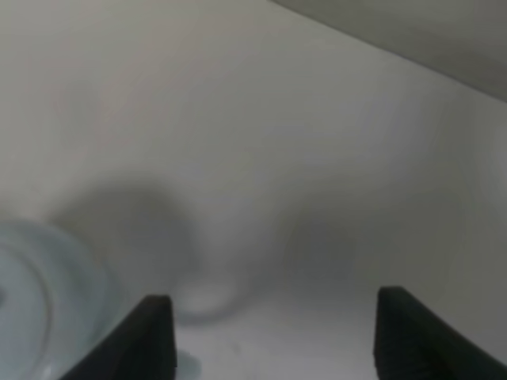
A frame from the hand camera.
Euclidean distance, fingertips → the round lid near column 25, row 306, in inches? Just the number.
5.0
